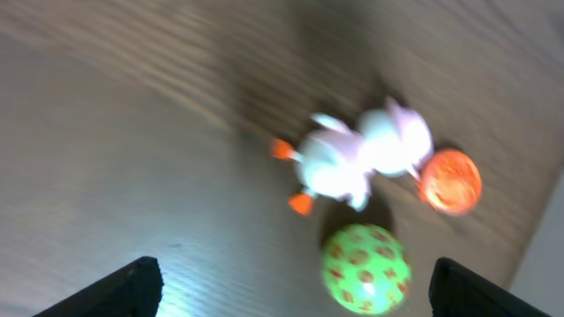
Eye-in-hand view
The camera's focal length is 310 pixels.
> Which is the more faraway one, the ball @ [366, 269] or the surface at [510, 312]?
The ball @ [366, 269] is deeper.
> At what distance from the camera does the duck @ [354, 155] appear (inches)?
Roughly 9.3in.
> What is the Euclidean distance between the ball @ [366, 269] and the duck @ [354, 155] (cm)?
About 8.3cm, straight-line.
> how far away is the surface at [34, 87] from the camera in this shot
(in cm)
Approximately 24.6cm.
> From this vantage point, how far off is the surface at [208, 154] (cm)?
Depth: 26.1cm.
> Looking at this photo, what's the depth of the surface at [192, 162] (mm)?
Maybe 259mm.
